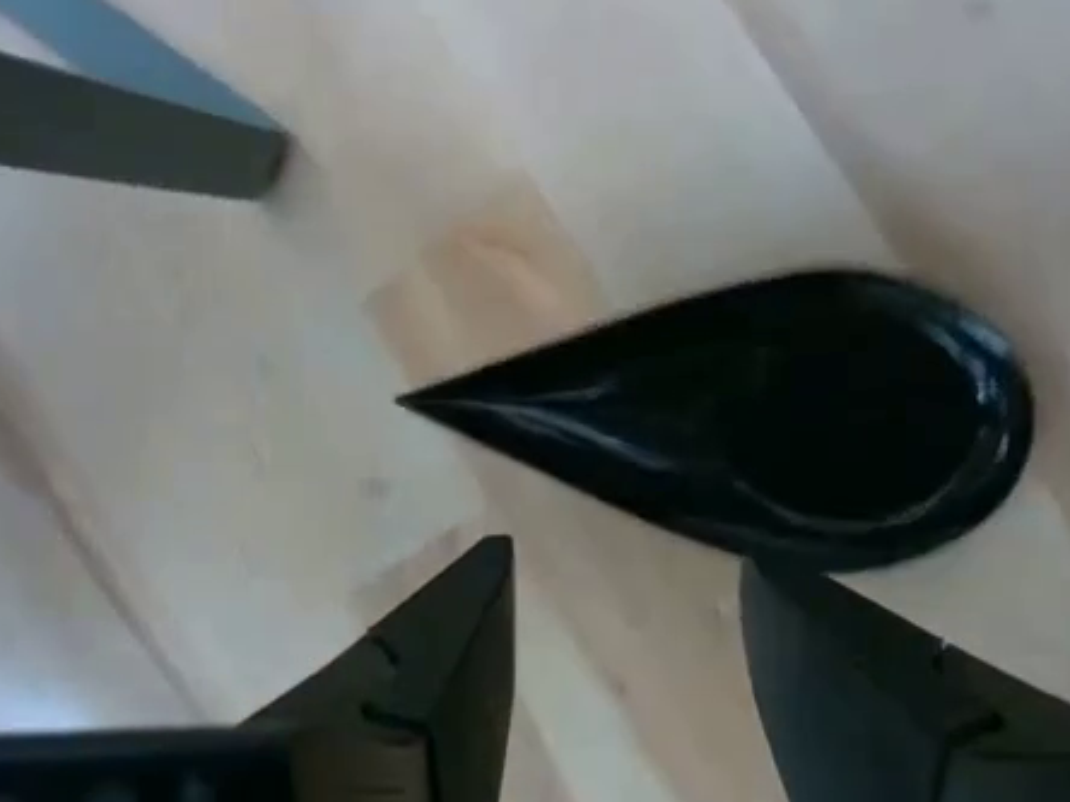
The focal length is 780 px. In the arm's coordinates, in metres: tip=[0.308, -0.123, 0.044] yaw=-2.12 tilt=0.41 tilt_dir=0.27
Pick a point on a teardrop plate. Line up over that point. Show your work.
Teardrop plate: pixel (767, 422)
Where the gripper would land: (678, 534)
Offset right in the picture ≈ 0.016 m
Offset up in the picture ≈ 0.020 m
Picture right, in the arm's axes = (cos(yaw), sin(yaw)) = (cos(-2.12), sin(-2.12)) = (-0.522, -0.853)
Picture up, in the arm's axes = (-sin(yaw), cos(yaw)) = (0.853, -0.522)
Move = offset right * picture right + offset up * picture up = 0.016 * (-0.522, -0.853) + 0.020 * (0.853, -0.522) = (0.009, -0.024) m
New position = tip + move = (0.308, -0.123) + (0.009, -0.024) = (0.317, -0.147) m
Distance to move = sqrt(0.009^2 + (-0.024)^2) = 0.026 m
Lined up before moving (within 0.02 m)? 0.026 >= 0.02, so no
